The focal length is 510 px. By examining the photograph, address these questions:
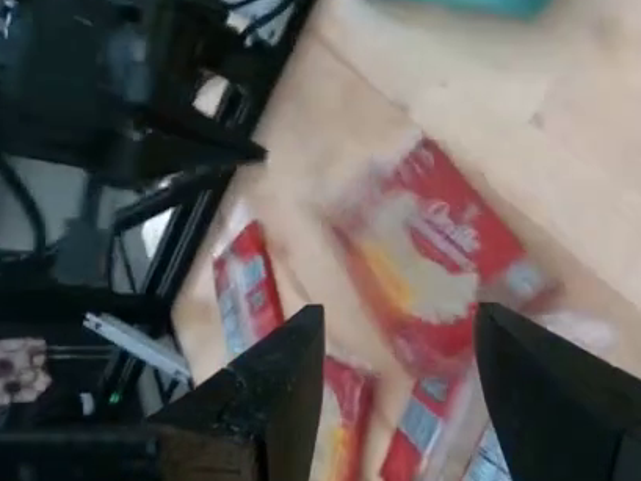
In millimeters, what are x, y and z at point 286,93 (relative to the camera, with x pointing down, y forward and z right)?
(-159, 549, -37)

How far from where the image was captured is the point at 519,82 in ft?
1.080

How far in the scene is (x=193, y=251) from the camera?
26.12 inches

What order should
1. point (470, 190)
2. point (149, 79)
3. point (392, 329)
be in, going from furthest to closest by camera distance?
point (392, 329) → point (470, 190) → point (149, 79)

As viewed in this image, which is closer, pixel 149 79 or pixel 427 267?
pixel 149 79

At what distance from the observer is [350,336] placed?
0.426 m

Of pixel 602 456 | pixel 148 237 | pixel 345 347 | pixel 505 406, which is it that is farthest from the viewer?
pixel 148 237

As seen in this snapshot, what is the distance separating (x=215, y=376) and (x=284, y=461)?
15 millimetres

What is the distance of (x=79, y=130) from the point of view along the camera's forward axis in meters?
0.254

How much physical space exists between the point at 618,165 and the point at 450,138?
12.2cm

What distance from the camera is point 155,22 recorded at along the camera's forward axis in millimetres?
266

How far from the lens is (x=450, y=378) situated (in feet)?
1.099

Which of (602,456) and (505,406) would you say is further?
(505,406)

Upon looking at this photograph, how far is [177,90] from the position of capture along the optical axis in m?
0.274

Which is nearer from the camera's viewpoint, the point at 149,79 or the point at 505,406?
the point at 505,406

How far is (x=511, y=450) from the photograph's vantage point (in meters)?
0.086

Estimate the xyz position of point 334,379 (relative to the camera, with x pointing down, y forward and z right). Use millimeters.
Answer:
(114, 415, 12)

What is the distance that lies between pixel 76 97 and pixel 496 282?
26.1 cm

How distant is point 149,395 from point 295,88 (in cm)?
47.7

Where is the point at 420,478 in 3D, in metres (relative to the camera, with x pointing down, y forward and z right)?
(0.162, 0.342, 0.069)

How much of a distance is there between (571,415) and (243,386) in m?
0.044

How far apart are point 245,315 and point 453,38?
0.333 metres

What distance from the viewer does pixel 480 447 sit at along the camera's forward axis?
31.3 centimetres
